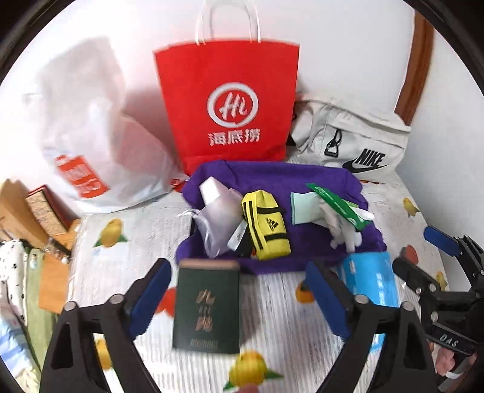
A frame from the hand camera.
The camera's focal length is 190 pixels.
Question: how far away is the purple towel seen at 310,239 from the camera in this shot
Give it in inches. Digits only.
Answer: 12.0

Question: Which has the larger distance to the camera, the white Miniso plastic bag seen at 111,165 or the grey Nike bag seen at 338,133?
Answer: grey Nike bag

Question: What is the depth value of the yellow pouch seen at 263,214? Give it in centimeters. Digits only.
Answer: 29.1

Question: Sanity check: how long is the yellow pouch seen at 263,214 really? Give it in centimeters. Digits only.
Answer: 10.6

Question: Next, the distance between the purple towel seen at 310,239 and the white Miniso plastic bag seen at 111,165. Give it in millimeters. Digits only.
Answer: 344

